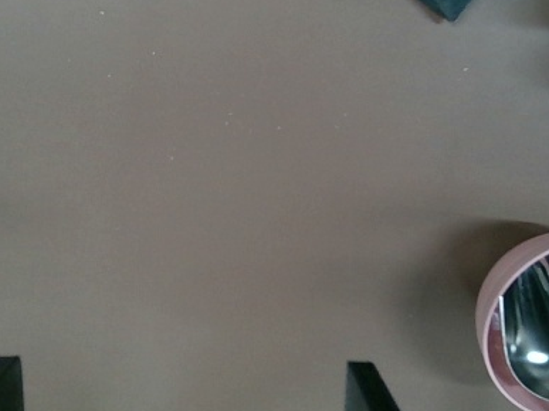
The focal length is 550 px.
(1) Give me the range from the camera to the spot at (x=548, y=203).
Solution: 61.5 cm
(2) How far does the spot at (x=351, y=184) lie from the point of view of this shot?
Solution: 60.0 cm
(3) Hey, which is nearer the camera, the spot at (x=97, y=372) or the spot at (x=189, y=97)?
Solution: the spot at (x=189, y=97)
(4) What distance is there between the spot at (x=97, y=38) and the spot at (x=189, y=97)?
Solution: 11.2 cm
